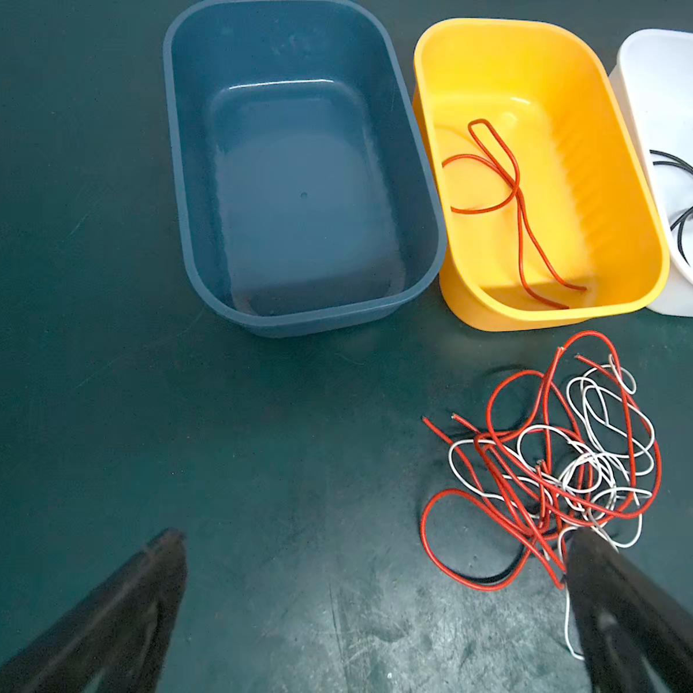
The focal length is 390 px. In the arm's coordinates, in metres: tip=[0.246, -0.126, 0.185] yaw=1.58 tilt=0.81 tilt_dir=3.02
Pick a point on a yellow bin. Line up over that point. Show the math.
Yellow bin: at (513, 73)
Spot straight below the gripper: (339, 505)
Gap right in the image ≈ 0.147 m
Gap up in the image ≈ 0.344 m
Image right, in the arm's axes = (cos(yaw), sin(yaw)) = (cos(1.58), sin(1.58)) = (-0.009, 1.000)
Image up, in the arm's axes = (-sin(yaw), cos(yaw)) = (-1.000, -0.009)
Move = gap right × image right + gap up × image up = 0.147 × (-0.009, 1.000) + 0.344 × (-1.000, -0.009) = (-0.345, 0.144) m
Goal = tip + move = (0.246, -0.126) + (-0.345, 0.144) = (-0.099, 0.018) m
Distance to move = √((-0.345)² + 0.144²) = 0.374 m
Lined up before moving (within 0.02 m)? 0.374 ≥ 0.02, so no
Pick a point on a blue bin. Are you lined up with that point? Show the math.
Blue bin: at (313, 232)
Spot straight below the gripper: (339, 505)
Gap right in the image ≈ -0.027 m
Gap up in the image ≈ 0.191 m
Image right, in the arm's axes = (cos(yaw), sin(yaw)) = (cos(1.58), sin(1.58)) = (-0.009, 1.000)
Image up, in the arm's axes = (-sin(yaw), cos(yaw)) = (-1.000, -0.009)
Move = gap right × image right + gap up × image up = -0.027 × (-0.009, 1.000) + 0.191 × (-1.000, -0.009) = (-0.191, -0.029) m
Goal = tip + move = (0.246, -0.126) + (-0.191, -0.029) = (0.055, -0.155) m
Distance to move = √((-0.191)² + (-0.029)²) = 0.193 m
Lined up (within 0.02 m)? 0.193 ≥ 0.02, so no
